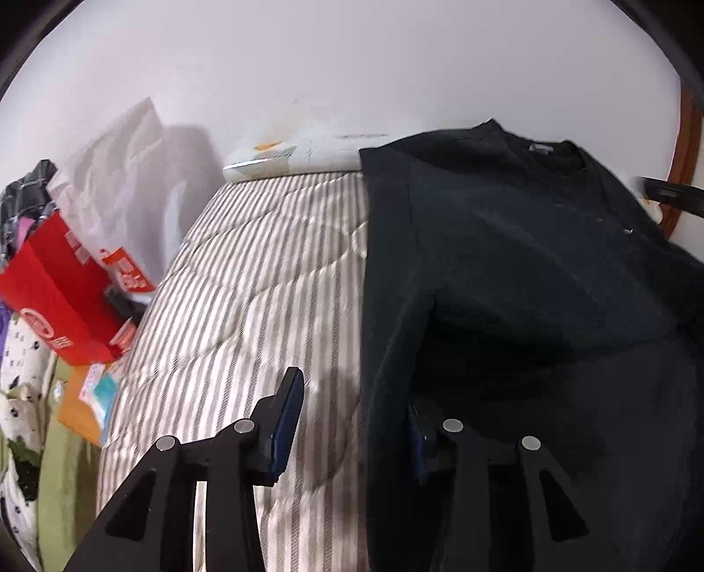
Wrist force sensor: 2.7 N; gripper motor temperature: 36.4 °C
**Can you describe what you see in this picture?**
A dark long-sleeved top is spread over a striped quilted surface against a white wall, with bags and other items on the left and black gripper fingers in the foreground.

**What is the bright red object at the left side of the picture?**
A red bag

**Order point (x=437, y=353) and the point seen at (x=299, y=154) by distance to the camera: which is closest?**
Point (x=437, y=353)

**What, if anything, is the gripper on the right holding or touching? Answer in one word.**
Garment

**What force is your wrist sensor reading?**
My wrist force sensor reads 2.7 N.

